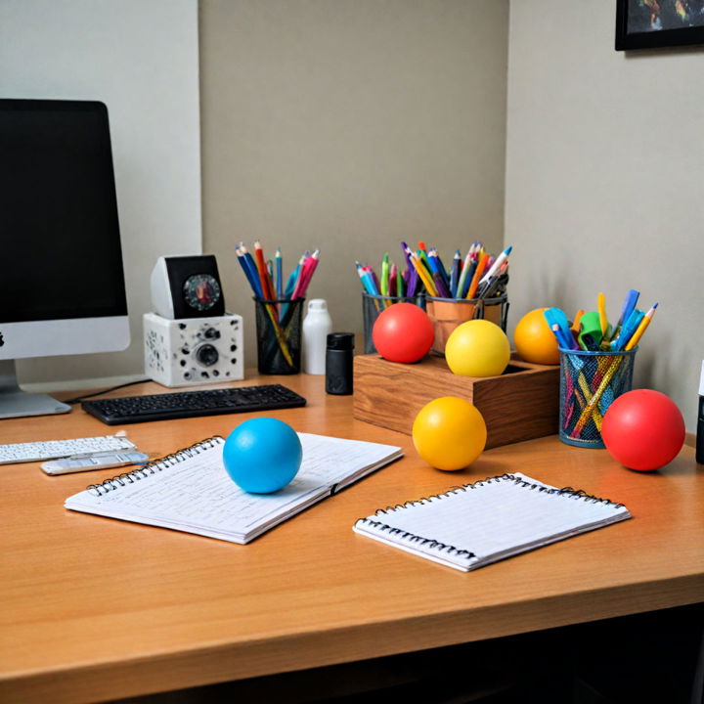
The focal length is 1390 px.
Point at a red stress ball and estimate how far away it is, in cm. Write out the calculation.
Pixel: (643, 429)
Endpoints: (603, 421), (683, 437)
Apparent size = √((683 - 603)² + (437 - 421)²) = 82 px
Actual size ≈ 6.8 cm
Distance = focal length · actual size / apparent size = 1390 · 6.8 / 82 = 115.3 cm
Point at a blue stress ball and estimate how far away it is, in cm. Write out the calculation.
Pixel: (262, 455)
Endpoints: (225, 468), (299, 442)
Apparent size = √((299 - 225)² + (468 - 442)²) = 78 px
Actual size ≈ 6.2 cm
Distance = focal length · actual size / apparent size = 1390 · 6.2 / 78 = 110.5 cm
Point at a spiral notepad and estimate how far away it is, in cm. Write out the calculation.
Pixel: (214, 492)
Endpoints: (67, 506), (402, 454)
Apparent size = √((402 - 67)² + (506 - 454)²) = 339 px
Actual size ≈ 27.0 cm
Distance = focal length · actual size / apparent size = 1390 · 27.0 / 339 = 110.7 cm
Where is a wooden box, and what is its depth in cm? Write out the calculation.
Pixel: (433, 379)
Endpoints: (355, 387), (558, 405)
Apparent size = √((558 - 355)² + (405 - 387)²) = 204 px
Actual size ≈ 19.1 cm
Distance = focal length · actual size / apparent size = 1390 · 19.1 / 204 = 130.1 cm
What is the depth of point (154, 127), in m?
1.558
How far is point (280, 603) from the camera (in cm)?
93.7
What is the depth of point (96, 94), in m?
1.521
